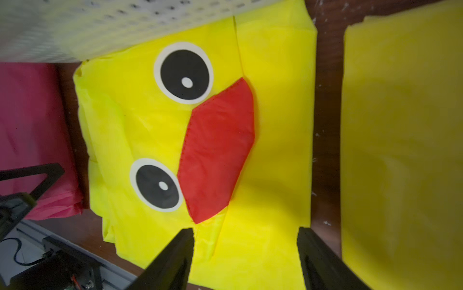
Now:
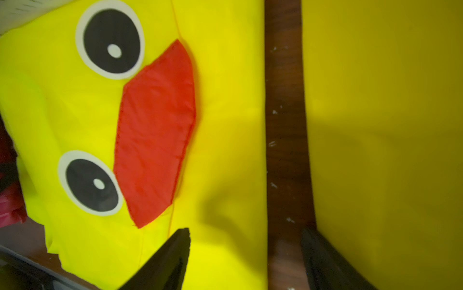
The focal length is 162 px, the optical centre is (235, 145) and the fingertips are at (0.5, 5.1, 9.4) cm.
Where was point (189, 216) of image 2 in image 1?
[240, 216]
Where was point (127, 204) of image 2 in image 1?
[187, 203]
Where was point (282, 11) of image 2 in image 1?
[328, 57]
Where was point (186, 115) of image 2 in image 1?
[246, 136]
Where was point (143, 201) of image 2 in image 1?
[202, 201]
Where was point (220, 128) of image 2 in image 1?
[272, 146]
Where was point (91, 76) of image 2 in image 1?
[164, 100]
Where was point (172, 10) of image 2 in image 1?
[239, 55]
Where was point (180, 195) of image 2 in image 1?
[234, 199]
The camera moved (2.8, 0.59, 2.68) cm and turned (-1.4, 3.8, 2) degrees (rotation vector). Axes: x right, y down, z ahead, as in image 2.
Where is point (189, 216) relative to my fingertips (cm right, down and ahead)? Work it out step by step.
In image 1: (240, 216)
Lens distortion: small
With the camera's turn undone = (240, 216) rotated by (1.4, -3.8, -2) degrees = (232, 211)
Parallax in x = 232 − 189 = 43 px
Pixels from centre = 232 − 235 = -3 px
Depth = (focal length × move right − pixels from centre × move ahead) / parallax = (162 × 2.8 − (-3) × 2.68) / 43 = (453.6 − (-8.04)) / 43 = 461.64 / 43 = 10.7 cm
Right of the camera ≈ -3.0 cm
Down from the camera ≈ 4.4 cm
From the fingertips = (right, down, depth) − fingertips = (-3.0, 4.4, 10.7) − (0.5, 5.1, 9.4) = (-3.5, -0.7, 1.3) cm
Would the fingertips close on that exact spot? maybe
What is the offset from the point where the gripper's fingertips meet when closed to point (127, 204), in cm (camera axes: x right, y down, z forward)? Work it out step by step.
In image 1: (187, 203)
Lens distortion: small
With the camera's turn undone = (187, 203) rotated by (1.4, -3.8, -2) degrees = (178, 202)
Parallax in x = 178 − 127 = 51 px
Pixels from centre = 178 − 235 = -57 px
Depth = (focal length × move right − pixels from centre × move ahead) / parallax = (162 × 2.8 − (-57) × 2.68) / 51 = (453.6 − (-152.76)) / 51 = 606.36 / 51 = 11.9 cm
Right of the camera ≈ -8.0 cm
Down from the camera ≈ 4.0 cm
From the fingertips = (right, down, depth) − fingertips = (-8.0, 4.0, 11.9) − (0.5, 5.1, 9.4) = (-8.5, -1.1, 2.5) cm
Would the fingertips close on that exact spot? no
